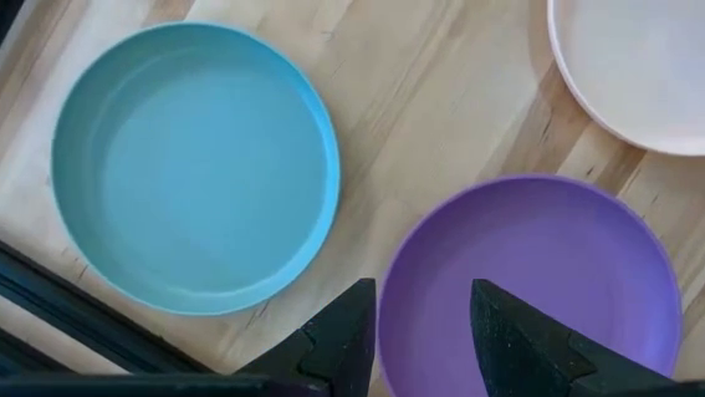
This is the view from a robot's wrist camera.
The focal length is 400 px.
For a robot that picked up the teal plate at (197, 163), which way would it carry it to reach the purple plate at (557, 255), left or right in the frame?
right

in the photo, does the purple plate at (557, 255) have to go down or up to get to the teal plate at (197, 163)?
up

